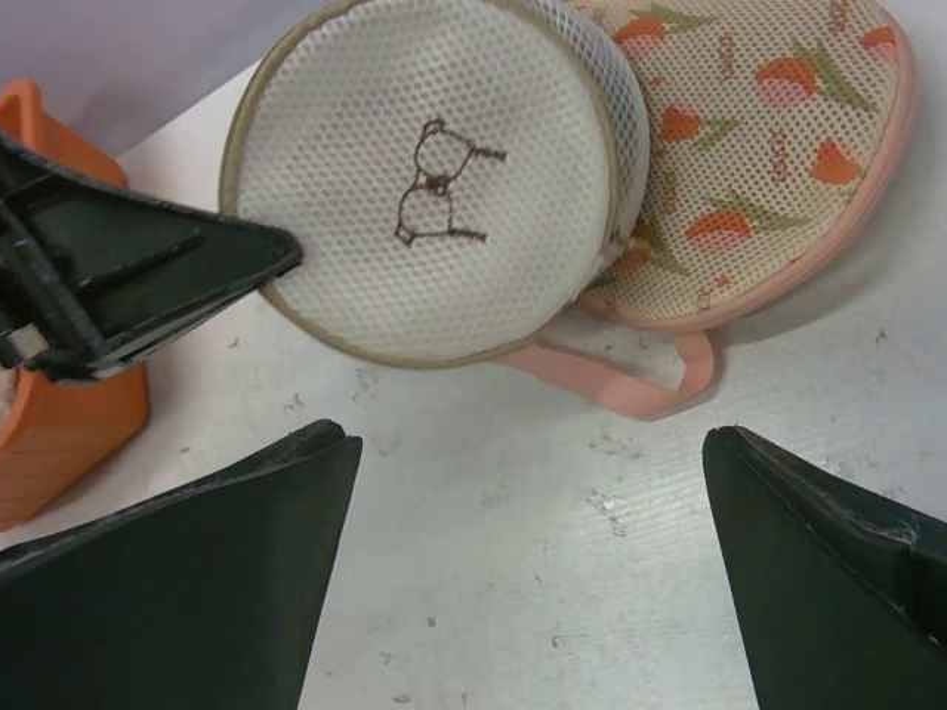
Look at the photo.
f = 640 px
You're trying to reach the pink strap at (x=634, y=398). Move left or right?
right
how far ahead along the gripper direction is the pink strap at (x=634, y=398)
0.109 meters
